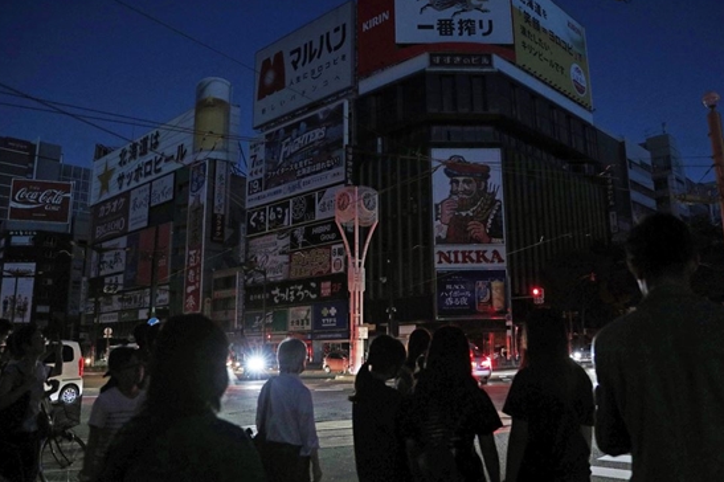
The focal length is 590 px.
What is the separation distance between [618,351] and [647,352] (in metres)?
0.11

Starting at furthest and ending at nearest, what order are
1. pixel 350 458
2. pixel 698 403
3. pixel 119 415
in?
1. pixel 350 458
2. pixel 119 415
3. pixel 698 403

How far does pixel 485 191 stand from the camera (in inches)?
1946

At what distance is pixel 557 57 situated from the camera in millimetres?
57929

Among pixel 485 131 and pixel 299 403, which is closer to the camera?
pixel 299 403

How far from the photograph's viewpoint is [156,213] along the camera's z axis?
3173 inches

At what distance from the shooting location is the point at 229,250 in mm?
71315

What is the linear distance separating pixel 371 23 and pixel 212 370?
5709 cm

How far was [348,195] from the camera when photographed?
37283 mm

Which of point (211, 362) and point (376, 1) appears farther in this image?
point (376, 1)

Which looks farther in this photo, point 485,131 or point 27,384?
point 485,131

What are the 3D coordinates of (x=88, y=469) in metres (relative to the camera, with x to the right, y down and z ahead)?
(-1.69, 1.41, 3.79)

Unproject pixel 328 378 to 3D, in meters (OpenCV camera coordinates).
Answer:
(-2.07, 8.64, 37.78)

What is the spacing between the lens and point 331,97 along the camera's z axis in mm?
58314

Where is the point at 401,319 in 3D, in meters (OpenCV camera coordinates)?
(3.35, 6.59, 49.68)

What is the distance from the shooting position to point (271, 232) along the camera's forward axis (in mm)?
61310

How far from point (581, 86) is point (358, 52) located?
24.4 metres

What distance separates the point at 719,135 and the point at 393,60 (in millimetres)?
39347

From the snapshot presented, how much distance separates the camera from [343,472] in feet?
27.9

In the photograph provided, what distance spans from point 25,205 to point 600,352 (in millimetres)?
86764

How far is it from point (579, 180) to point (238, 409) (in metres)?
53.4

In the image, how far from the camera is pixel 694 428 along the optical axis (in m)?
1.82

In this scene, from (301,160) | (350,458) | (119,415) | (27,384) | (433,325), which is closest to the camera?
(119,415)
